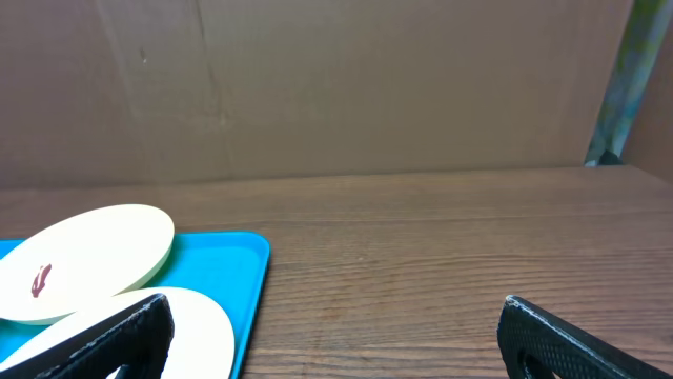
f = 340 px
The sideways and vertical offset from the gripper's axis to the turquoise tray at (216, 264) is 0.141 metres left and 0.179 metres down.
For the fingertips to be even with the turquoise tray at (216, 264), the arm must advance 0.257 metres.
